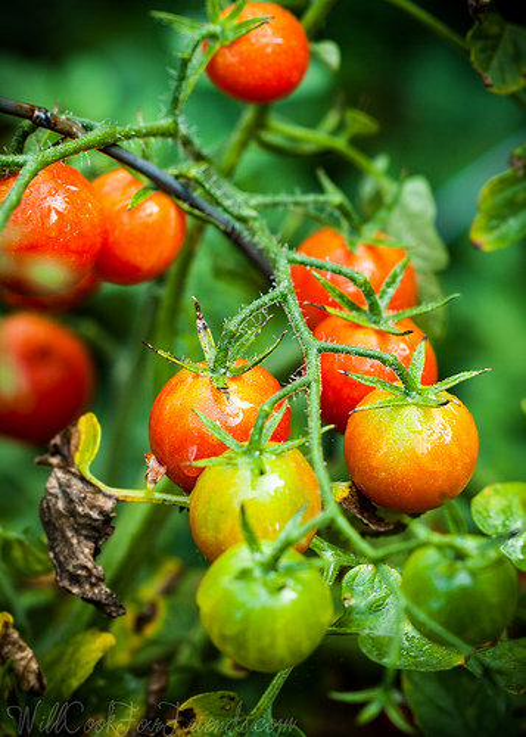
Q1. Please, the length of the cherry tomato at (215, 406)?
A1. 2.9 centimetres

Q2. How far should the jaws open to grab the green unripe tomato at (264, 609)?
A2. 2.3 centimetres

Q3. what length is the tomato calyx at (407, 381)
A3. 2.9 centimetres

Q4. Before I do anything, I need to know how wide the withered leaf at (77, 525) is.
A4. 1.5 centimetres

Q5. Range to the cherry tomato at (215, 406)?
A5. 21.3 centimetres

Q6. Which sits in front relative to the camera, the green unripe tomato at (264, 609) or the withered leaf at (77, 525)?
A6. the green unripe tomato

